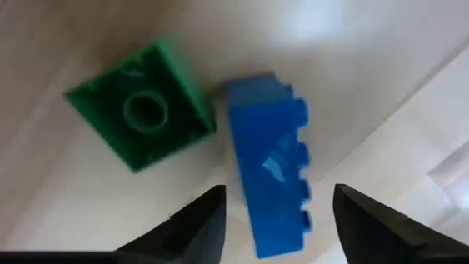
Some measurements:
- Of the upturned green block at (140, 105) or the blue block at (268, 166), which would a right-moving sweep hit last?
- the blue block
- To wedge a folded napkin into the gap between the blue block at (268, 166) and the upturned green block at (140, 105), which side of the upturned green block at (140, 105) should it go against, from the camera's view: left or right?
- right
